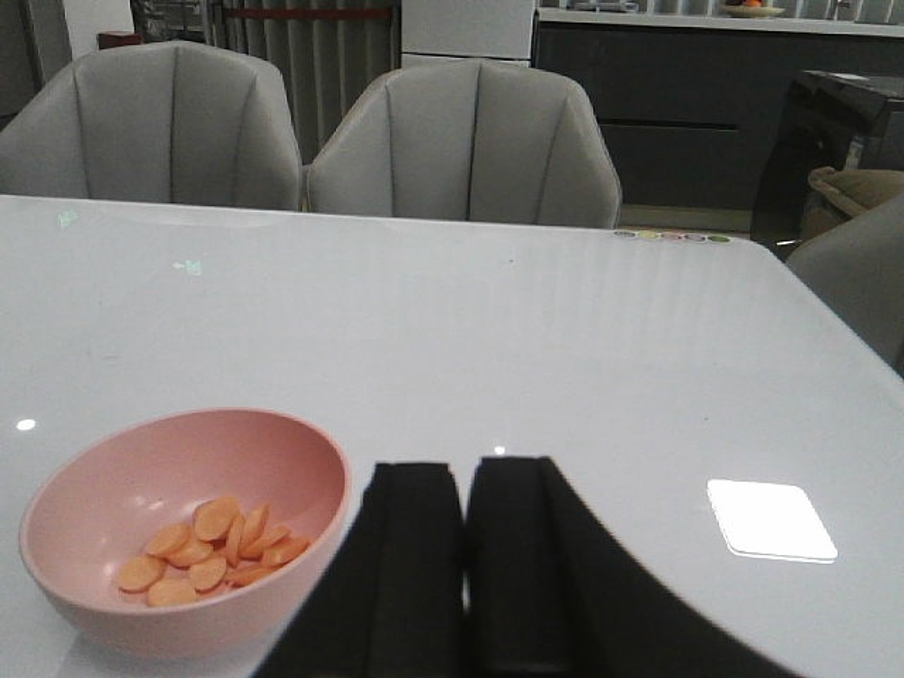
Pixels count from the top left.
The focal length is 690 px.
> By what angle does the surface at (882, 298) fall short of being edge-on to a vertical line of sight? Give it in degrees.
16 deg
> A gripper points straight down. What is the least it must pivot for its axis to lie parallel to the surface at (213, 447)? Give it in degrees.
22 deg
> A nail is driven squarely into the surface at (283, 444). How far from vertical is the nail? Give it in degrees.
73 deg
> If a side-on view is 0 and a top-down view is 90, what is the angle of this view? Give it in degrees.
27 deg
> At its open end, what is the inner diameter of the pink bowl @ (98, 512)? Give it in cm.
13 centimetres
